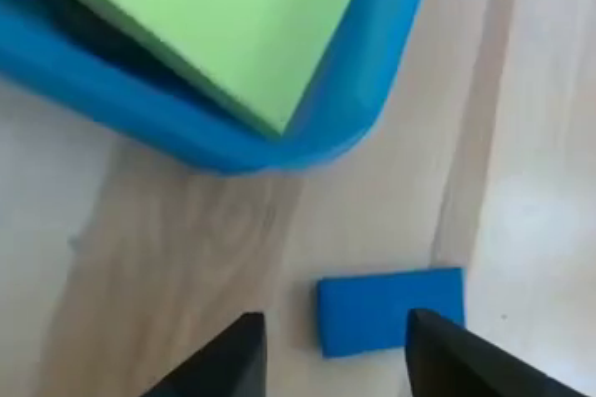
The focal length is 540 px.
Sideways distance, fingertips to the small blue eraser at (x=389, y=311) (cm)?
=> right 1.7
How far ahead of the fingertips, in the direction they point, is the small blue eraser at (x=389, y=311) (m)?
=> 0.029
